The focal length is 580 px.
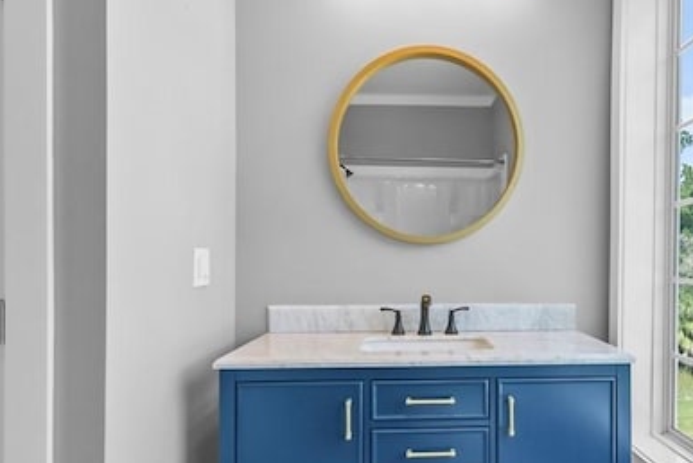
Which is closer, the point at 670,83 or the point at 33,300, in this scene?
the point at 33,300

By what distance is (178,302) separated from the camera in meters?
1.71

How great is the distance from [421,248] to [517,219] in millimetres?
394

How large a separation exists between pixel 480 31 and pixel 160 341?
5.19 feet

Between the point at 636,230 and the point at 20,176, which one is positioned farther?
the point at 636,230

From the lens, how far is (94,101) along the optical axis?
4.46 feet

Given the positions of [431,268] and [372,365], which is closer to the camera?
[372,365]

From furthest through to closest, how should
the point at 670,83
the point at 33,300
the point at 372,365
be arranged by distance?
the point at 670,83
the point at 372,365
the point at 33,300

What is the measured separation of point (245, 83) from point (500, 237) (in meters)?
1.13

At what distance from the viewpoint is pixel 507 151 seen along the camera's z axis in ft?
7.16

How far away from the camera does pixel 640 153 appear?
2006mm

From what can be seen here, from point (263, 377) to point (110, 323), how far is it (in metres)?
0.45

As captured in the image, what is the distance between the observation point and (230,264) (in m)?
2.21

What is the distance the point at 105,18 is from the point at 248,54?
3.17 ft

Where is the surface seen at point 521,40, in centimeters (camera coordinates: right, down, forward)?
(68, -74, 220)

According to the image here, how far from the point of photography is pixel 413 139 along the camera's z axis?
2.22 metres

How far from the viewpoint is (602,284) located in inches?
83.9

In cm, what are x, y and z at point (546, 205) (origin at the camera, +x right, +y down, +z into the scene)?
(78, -10, 217)

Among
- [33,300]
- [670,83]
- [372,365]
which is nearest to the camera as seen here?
[33,300]

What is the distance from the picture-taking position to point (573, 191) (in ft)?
7.10

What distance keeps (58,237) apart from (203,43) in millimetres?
884

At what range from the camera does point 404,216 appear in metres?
2.20

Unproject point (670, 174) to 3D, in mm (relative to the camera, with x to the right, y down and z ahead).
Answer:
(1180, -209, 1963)
